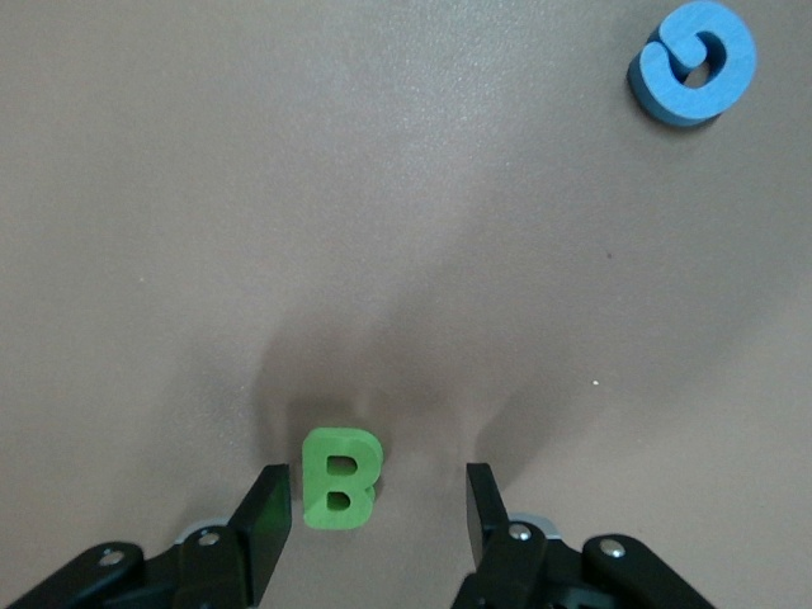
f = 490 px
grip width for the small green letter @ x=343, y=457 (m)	0.02
